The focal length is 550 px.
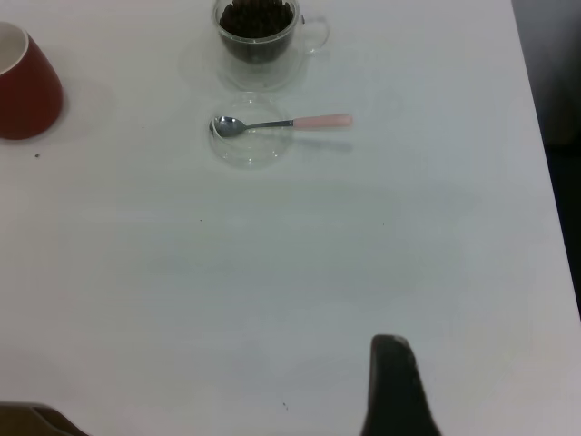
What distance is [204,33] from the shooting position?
0.623 metres

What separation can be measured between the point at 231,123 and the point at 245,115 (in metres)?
0.017

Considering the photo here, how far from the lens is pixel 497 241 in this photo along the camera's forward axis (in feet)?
1.650

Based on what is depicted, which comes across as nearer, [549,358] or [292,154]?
[549,358]

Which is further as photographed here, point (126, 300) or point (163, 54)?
point (163, 54)

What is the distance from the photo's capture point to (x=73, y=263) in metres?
0.495

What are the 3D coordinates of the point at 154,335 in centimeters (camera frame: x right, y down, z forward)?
(-11.0, 9.4, 46.5)

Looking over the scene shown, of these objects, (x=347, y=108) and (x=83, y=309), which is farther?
(x=347, y=108)

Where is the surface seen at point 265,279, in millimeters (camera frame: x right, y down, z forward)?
(-18, 50, 488)

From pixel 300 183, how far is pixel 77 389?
0.865 feet

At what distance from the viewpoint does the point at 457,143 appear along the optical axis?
1.813ft

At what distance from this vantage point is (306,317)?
1.547 feet

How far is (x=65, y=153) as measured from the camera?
0.548 m

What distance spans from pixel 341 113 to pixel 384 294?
0.654ft

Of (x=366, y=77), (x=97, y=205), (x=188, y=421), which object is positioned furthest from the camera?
(x=366, y=77)

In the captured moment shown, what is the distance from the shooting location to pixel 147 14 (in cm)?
63.6

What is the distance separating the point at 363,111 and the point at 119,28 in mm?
291

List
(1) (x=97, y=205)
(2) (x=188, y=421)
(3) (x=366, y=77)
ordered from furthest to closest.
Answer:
1. (3) (x=366, y=77)
2. (1) (x=97, y=205)
3. (2) (x=188, y=421)

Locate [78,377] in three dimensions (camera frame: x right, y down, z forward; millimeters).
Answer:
(-167, 125, 450)

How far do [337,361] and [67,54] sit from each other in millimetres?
436

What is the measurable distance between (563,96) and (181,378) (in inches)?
34.46

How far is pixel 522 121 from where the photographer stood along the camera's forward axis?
1.853 feet

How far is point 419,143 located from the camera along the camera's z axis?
0.553 meters
